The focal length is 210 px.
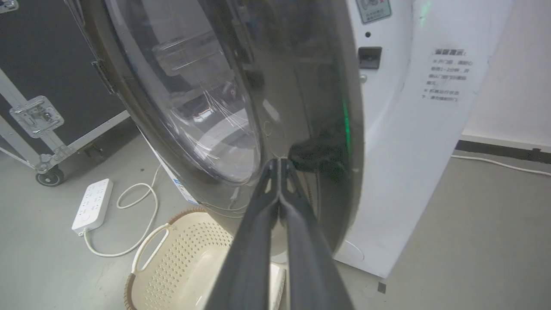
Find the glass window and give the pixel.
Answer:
(184,107)

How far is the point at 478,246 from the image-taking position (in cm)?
48.9

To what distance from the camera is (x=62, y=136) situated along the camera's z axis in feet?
2.745

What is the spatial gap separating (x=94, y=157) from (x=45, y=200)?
0.261m

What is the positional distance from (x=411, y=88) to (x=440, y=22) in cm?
5.6

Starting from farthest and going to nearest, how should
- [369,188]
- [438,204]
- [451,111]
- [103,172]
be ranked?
[103,172], [438,204], [369,188], [451,111]

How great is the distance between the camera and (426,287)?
450 millimetres

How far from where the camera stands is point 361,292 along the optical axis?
46.5 centimetres

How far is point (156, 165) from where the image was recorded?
946 mm

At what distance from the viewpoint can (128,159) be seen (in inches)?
40.52

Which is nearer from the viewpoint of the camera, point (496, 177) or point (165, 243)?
point (165, 243)

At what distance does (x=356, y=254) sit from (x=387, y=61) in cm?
38.0

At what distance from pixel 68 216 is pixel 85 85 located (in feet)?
1.796

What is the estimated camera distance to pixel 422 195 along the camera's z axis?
26.7 centimetres

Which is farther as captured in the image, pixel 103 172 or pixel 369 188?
pixel 103 172

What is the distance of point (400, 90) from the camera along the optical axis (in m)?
0.207

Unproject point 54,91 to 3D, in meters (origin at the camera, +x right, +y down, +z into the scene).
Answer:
(-0.852, -0.240, 0.780)

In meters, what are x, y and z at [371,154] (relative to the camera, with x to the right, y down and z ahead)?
(0.122, 0.001, 0.264)

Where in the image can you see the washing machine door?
[207,86]
